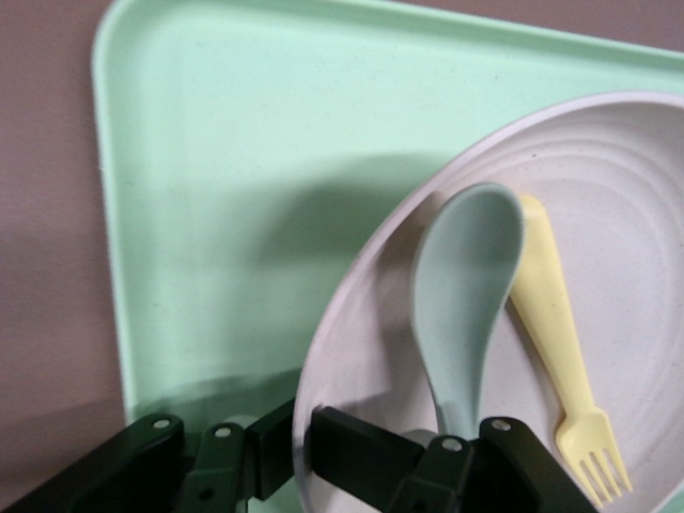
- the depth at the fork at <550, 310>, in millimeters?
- 156 mm
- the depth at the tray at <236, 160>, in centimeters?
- 14.1 cm
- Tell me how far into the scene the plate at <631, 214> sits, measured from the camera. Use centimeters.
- 15.7 cm
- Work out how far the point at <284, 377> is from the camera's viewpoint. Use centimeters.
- 15.2 cm
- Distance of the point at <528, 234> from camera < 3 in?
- no
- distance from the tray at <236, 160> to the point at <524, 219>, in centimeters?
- 9.6 cm
